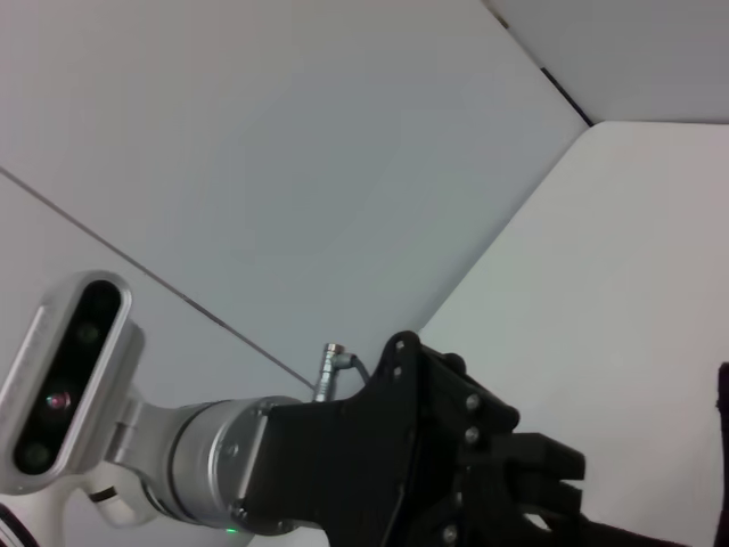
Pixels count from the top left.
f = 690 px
Measured from the camera, pixel <164, 320> is 650 mm away.
Relative to the camera, pixel <387, 284> sits at a depth of 717 mm.
distance from pixel <387, 284> to pixel <3, 335> is roughly 357 mm
The image puts pixel <424, 204> at a depth of 707 mm.
From the look of it, pixel <141, 111> is 596 mm from the camera.
